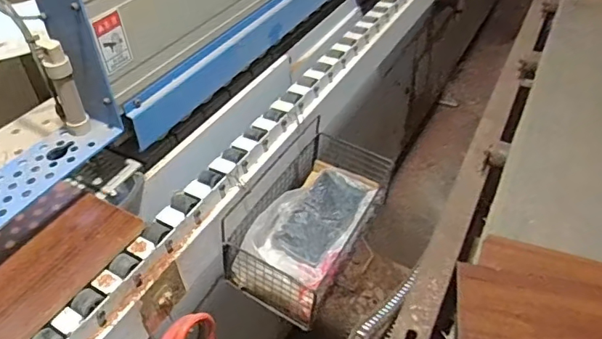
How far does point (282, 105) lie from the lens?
716mm

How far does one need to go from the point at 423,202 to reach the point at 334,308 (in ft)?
1.825

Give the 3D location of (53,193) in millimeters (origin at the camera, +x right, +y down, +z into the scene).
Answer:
(-297, 29, 563)

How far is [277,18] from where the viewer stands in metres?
0.811

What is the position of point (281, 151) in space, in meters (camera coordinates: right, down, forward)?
(-0.030, -0.027, 0.703)

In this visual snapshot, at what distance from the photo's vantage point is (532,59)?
1309 millimetres

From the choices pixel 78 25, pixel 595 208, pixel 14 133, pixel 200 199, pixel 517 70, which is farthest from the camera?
pixel 517 70

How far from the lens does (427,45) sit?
1.786 meters

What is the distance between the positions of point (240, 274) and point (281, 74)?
0.381 m

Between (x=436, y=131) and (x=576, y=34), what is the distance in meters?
0.895

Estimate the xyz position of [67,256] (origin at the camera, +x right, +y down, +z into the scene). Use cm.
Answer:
(-24.3, 9.0, 49.6)

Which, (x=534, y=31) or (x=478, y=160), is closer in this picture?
(x=478, y=160)

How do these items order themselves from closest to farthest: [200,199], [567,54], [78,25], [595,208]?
1. [78,25]
2. [200,199]
3. [595,208]
4. [567,54]

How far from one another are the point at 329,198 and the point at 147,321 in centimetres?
33.2

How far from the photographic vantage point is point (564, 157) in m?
1.049

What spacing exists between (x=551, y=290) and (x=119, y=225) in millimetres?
525

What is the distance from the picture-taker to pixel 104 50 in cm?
50.9

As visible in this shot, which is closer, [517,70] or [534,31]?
[517,70]

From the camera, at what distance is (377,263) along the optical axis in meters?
1.648

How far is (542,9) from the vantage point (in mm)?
1722

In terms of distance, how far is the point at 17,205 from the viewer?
48.4cm

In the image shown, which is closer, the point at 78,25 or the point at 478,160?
the point at 78,25

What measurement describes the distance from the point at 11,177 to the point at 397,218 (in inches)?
54.52
